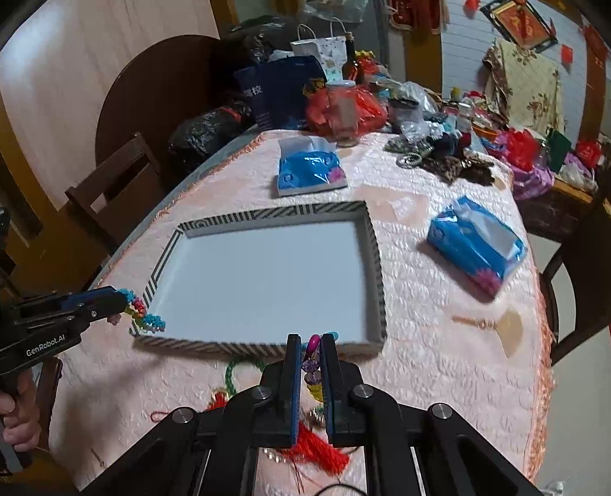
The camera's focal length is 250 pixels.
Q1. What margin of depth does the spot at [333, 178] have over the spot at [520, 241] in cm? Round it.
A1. 21

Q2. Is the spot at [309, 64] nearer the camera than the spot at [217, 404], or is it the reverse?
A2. spot at [217, 404]

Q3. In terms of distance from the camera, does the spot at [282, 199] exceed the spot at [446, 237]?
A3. yes

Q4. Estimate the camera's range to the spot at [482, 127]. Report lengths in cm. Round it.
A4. 126

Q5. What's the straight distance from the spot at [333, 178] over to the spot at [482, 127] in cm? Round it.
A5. 155

